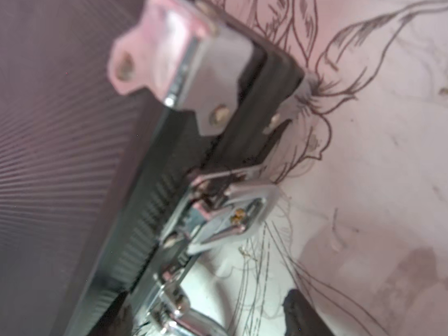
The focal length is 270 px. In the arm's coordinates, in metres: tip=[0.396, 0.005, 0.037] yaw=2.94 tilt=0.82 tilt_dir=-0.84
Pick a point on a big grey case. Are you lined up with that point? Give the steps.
Big grey case: at (70, 162)
Going straight down, the gripper lands at: (250, 280)
Gap right in the picture ~ -0.025 m
Gap up in the picture ~ 0.047 m
Picture right, in the arm's axes = (cos(yaw), sin(yaw)) = (cos(2.94), sin(2.94)) = (-0.980, 0.200)
Picture up, in the arm's axes = (-sin(yaw), cos(yaw)) = (-0.200, -0.980)
Move = gap right * picture right + gap up * picture up = -0.025 * (-0.980, 0.200) + 0.047 * (-0.200, -0.980) = (0.015, -0.051) m
New position = tip + move = (0.396, 0.005) + (0.015, -0.051) = (0.411, -0.046) m
Length of the move = sqrt(0.015**2 + (-0.051)**2) = 0.053 m
Lined up (within 0.02 m)? 0.053 >= 0.02, so no
